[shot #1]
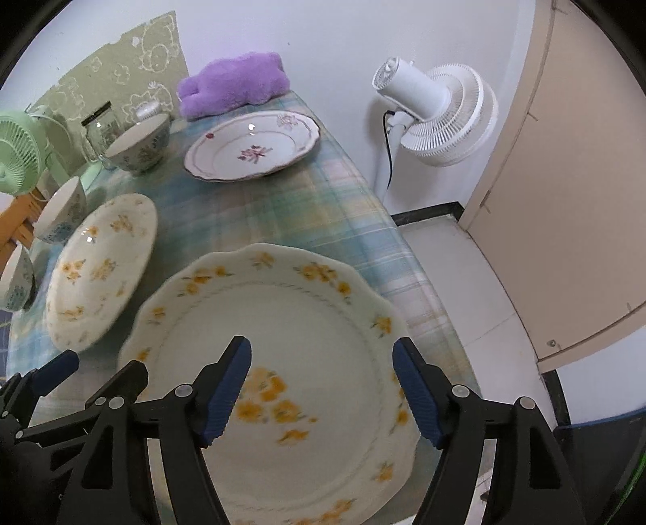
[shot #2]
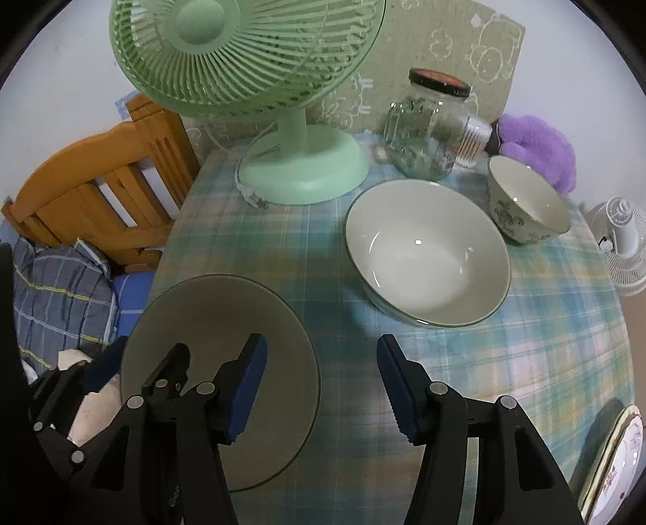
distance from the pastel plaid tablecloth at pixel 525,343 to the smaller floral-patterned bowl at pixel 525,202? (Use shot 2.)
18.4 centimetres
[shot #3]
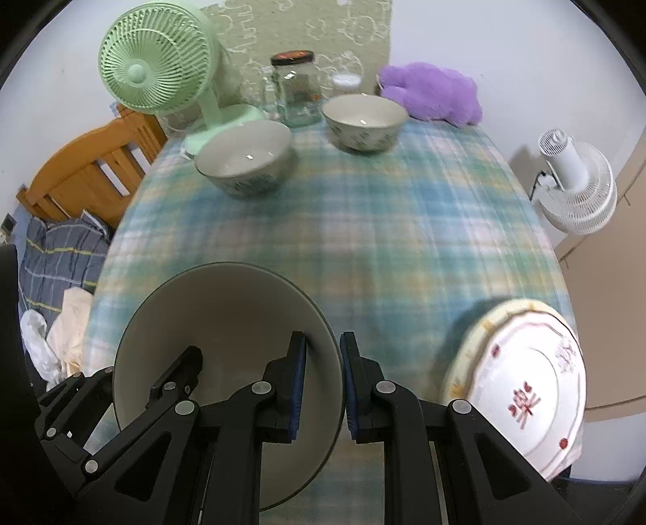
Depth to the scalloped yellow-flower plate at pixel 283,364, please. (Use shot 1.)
16.6 centimetres
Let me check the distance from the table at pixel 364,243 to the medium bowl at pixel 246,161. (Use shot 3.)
19.8 centimetres
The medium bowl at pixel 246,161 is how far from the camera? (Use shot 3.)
31.0 centimetres
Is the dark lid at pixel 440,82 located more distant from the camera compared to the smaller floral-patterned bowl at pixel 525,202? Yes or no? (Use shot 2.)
no
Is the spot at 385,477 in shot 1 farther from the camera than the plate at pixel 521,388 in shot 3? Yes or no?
no
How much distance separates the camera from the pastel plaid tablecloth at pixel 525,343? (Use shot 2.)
17.7 centimetres
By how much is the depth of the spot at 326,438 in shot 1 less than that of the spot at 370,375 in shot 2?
4.2 centimetres
